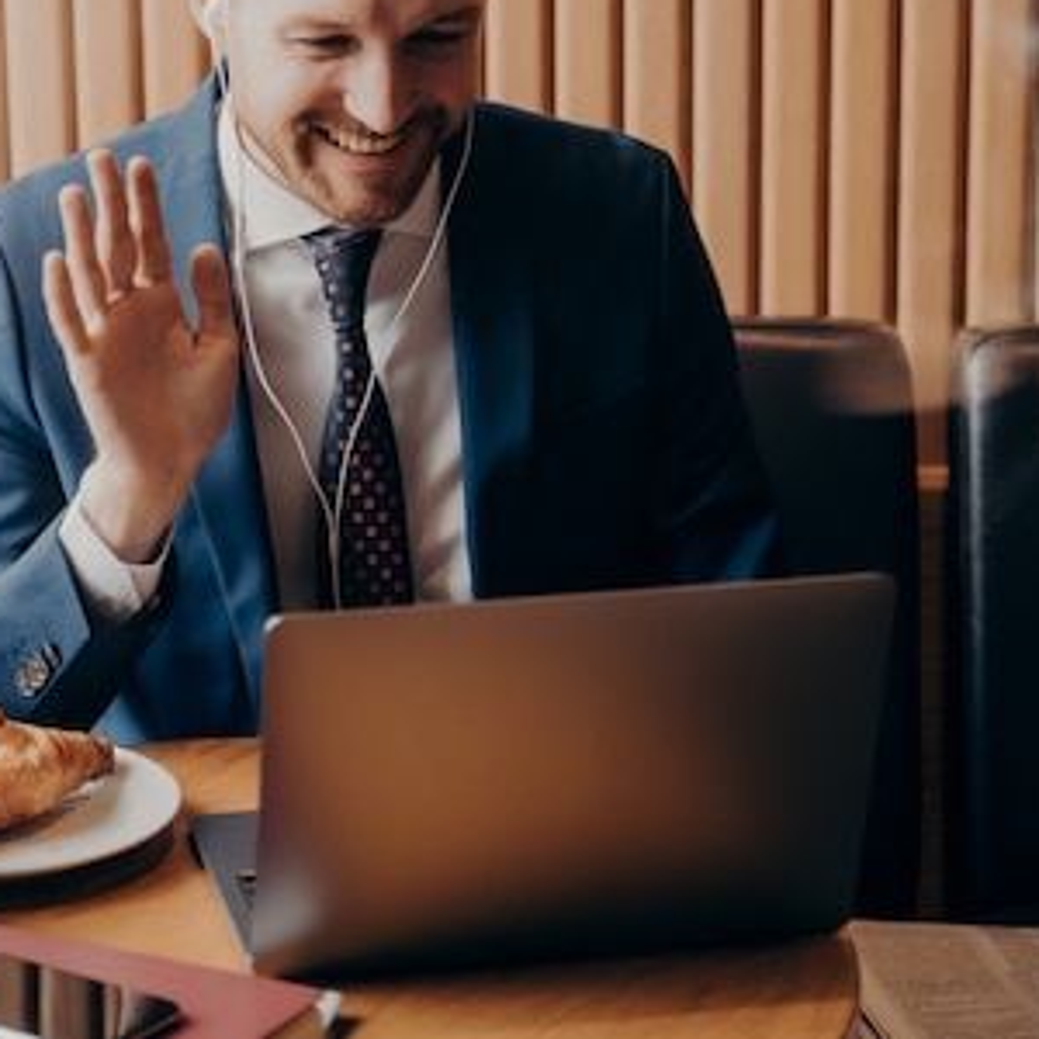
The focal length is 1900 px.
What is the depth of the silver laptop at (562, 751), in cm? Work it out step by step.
Edge pixels: (254, 807), (875, 759)
Physical size ≈ 31.6 cm
Size in pixels = √((875 − 254)² + (807 − 759)²) = 623 px
Depth = focal length × physical size / size in pixels = 1900 × 31.6 / 623 = 96.4 cm
